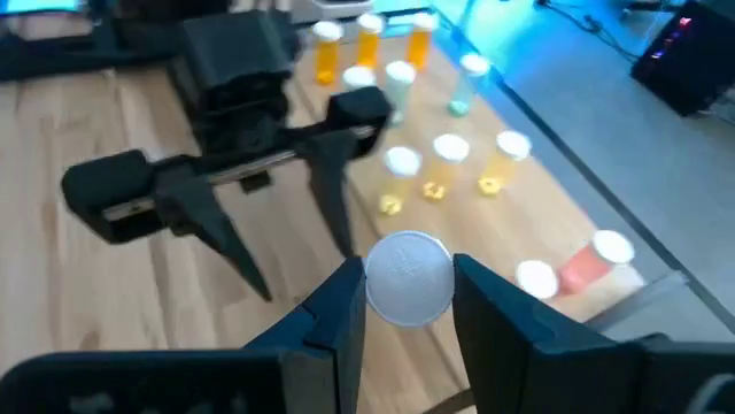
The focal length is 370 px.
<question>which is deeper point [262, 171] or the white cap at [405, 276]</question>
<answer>point [262, 171]</answer>
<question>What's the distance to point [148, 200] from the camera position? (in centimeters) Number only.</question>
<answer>21</answer>
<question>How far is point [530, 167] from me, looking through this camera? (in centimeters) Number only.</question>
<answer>38</answer>
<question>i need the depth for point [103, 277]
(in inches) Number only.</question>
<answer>16</answer>
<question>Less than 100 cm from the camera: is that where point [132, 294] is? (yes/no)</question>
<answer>Yes</answer>
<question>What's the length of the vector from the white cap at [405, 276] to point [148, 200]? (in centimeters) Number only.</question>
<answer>17</answer>
